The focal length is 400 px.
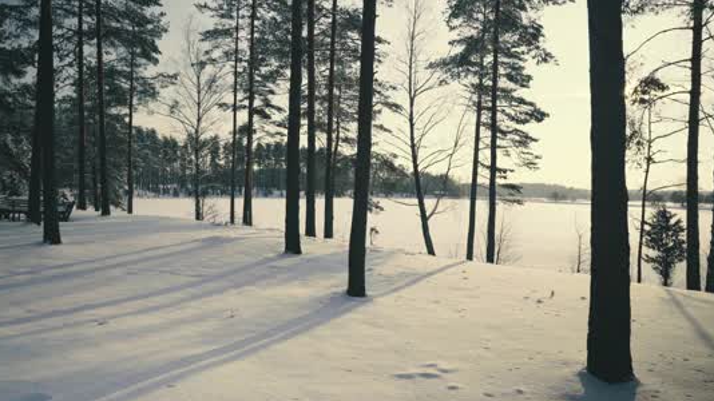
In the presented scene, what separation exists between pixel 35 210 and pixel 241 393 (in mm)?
13974

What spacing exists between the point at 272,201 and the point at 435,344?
68.2 m

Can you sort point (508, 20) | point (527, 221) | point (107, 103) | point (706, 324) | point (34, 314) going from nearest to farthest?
point (34, 314)
point (706, 324)
point (508, 20)
point (107, 103)
point (527, 221)

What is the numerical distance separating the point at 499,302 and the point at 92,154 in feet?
106

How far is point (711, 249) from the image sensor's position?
11.0 m

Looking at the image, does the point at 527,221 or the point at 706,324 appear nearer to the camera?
the point at 706,324

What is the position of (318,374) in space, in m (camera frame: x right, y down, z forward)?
(-0.40, 1.83, 4.22)

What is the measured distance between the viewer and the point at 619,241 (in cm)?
455

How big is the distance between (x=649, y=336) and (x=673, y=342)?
1.04ft

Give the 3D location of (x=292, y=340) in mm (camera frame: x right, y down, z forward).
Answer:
(-841, 1804, 5174)

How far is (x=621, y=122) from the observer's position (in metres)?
4.52

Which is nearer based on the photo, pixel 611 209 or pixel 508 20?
pixel 611 209

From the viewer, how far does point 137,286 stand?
7170mm

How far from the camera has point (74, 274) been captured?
767cm

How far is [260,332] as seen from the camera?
17.7 feet

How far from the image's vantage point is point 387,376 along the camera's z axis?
427 centimetres

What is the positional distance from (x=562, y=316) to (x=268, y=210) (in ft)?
144

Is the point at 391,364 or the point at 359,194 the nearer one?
the point at 391,364

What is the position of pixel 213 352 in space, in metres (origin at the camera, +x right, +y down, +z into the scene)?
(-1.67, 1.76, 4.63)

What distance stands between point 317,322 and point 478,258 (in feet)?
84.7

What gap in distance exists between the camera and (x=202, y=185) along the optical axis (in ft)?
102

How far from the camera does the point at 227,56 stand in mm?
21131

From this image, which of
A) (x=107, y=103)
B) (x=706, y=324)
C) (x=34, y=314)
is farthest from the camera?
(x=107, y=103)
